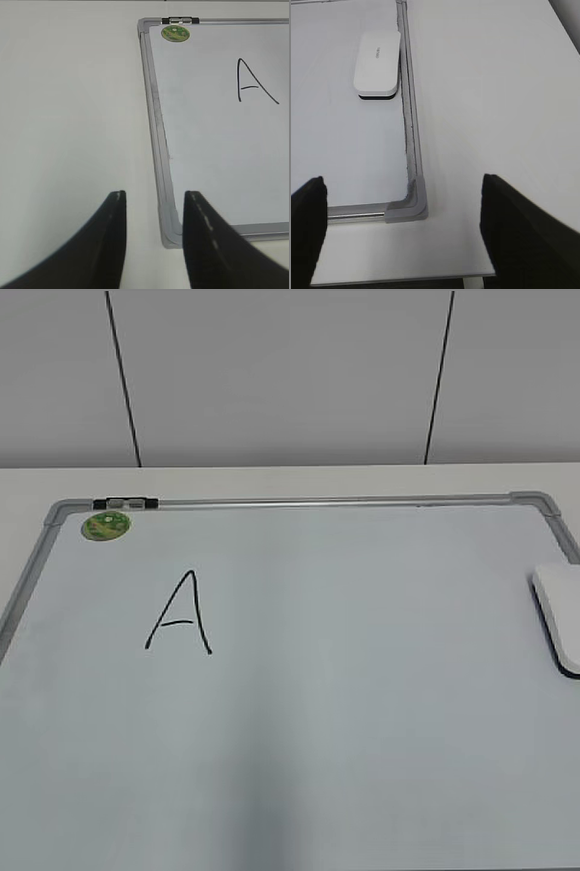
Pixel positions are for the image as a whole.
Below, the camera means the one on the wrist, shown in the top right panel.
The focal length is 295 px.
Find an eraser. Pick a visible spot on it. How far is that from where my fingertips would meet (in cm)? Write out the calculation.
Where the fingertips would meet: pixel (402, 195), depth ≈ 12.1 cm
Eraser: pixel (378, 65), depth ≈ 45.8 cm
Ahead = object depth - fingertip depth = 45.8 - 12.1 = 33.7 cm
Right of the fingertips ≈ -4.1 cm
Down from the fingertips ≈ -13.0 cm
Total distance = √(ahead² + right² + down²) = √(33.7² + (-4.1)² + (-13.0)²) = 36.4 cm
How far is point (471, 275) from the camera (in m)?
0.295
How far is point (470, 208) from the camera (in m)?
0.333
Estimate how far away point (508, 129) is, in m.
0.392
